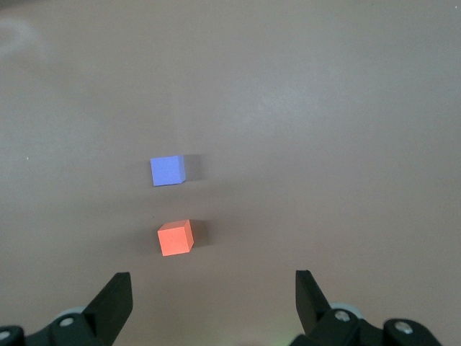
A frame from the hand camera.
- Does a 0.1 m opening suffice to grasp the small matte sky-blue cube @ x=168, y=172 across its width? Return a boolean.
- true
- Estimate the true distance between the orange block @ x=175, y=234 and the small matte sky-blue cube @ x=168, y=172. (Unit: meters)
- approx. 0.140 m
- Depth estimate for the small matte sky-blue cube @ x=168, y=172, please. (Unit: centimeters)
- approx. 60.3 cm
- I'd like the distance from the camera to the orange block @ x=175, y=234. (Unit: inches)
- approx. 24.5 in
